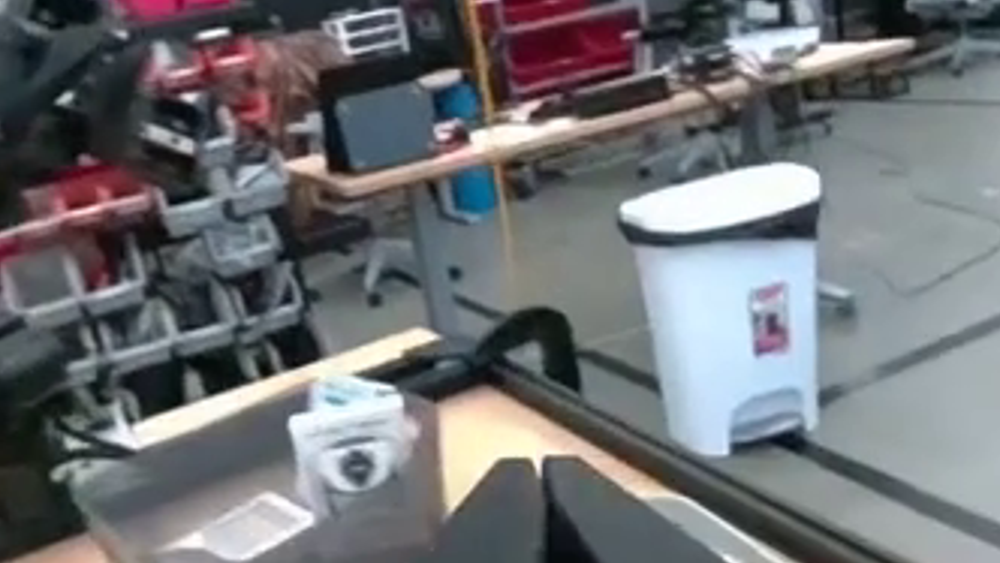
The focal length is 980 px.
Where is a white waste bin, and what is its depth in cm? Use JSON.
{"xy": [718, 230], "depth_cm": 209.1}
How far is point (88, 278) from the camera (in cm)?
231.0
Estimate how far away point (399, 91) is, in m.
2.378
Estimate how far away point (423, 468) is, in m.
0.589
